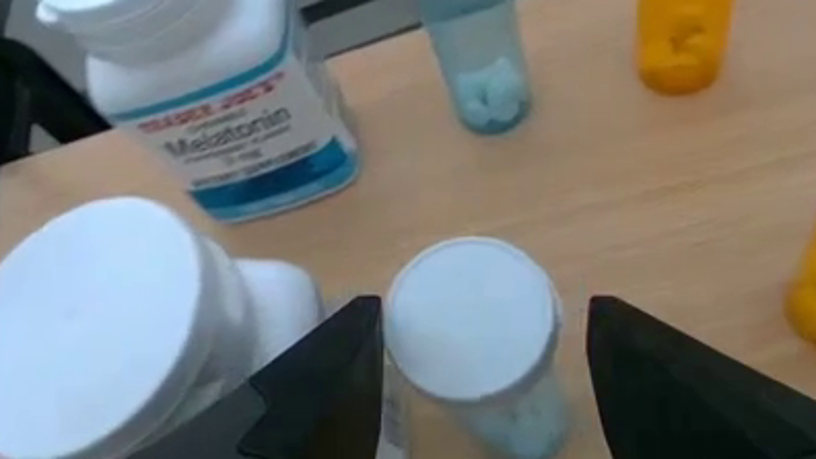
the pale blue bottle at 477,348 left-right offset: Left 2 mm
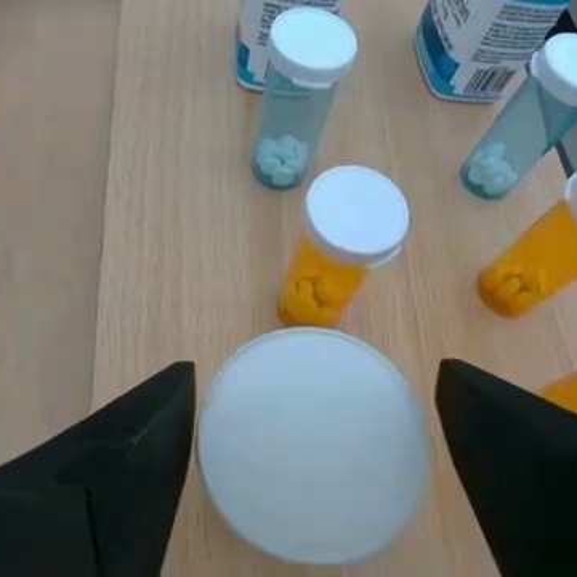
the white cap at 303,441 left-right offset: Left 4 mm
